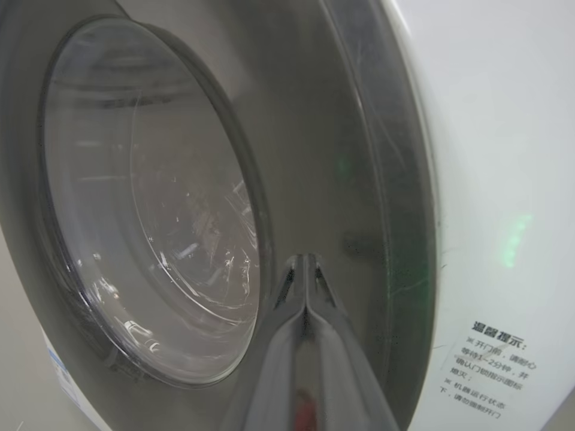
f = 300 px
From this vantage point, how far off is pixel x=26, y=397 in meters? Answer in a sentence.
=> The camera's distance to pixel x=26, y=397 comes out to 0.537 m.
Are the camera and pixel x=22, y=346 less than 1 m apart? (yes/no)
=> Yes
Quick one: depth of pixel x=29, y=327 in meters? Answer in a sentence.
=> The distance from the camera to pixel x=29, y=327 is 0.679 m.
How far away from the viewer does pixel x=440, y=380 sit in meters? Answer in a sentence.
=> The photo places pixel x=440, y=380 at a depth of 0.145 m.
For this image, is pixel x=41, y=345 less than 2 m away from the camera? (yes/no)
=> Yes
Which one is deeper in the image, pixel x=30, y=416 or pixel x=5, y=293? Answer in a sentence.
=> Of the two, pixel x=5, y=293 and pixel x=30, y=416, the farther is pixel x=5, y=293.
